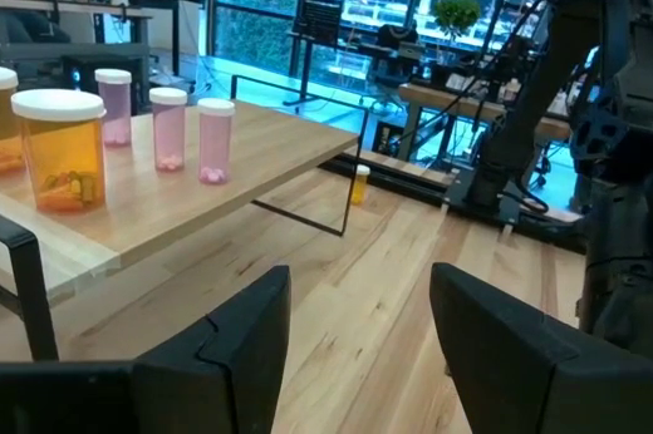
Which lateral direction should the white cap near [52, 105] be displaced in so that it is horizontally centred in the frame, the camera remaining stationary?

Right

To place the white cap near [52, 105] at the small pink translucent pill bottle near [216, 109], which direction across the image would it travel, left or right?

Right

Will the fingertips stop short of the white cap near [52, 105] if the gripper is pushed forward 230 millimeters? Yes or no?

No

